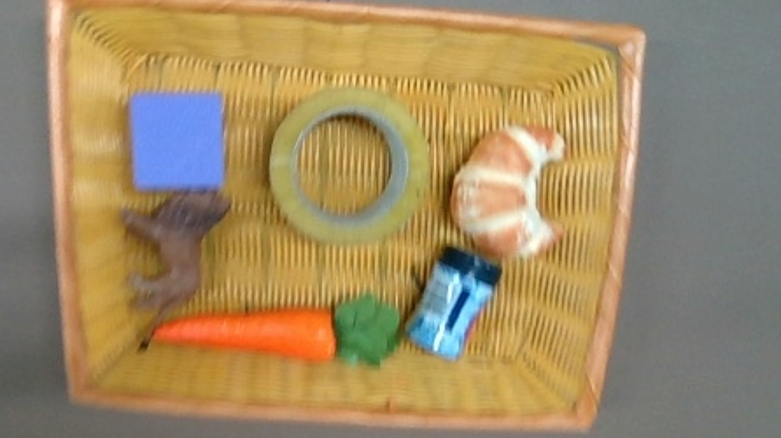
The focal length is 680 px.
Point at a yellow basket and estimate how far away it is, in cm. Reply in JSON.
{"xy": [471, 74], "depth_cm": 49.1}
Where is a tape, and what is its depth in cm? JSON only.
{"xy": [408, 153], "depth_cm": 48.2}
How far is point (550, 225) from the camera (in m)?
0.51
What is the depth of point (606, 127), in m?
0.47
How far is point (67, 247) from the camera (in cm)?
44.8
